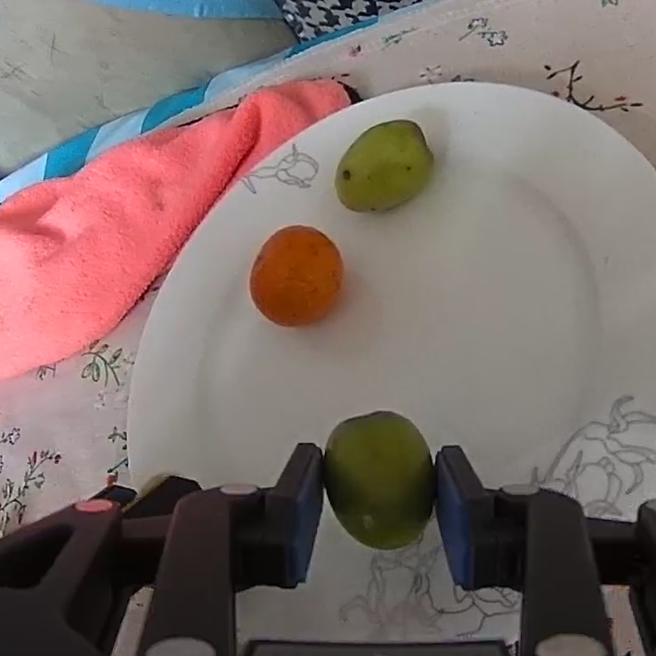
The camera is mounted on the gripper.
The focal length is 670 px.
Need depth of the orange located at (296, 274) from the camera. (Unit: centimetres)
Approximately 21.2 cm
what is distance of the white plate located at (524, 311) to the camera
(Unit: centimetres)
Approximately 19.6 cm
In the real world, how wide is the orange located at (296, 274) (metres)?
Approximately 0.031 m
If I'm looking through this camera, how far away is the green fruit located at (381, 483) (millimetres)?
Approximately 129 mm
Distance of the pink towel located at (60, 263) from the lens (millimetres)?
Approximately 304 mm
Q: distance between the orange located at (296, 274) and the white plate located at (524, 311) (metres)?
Approximately 0.073 m
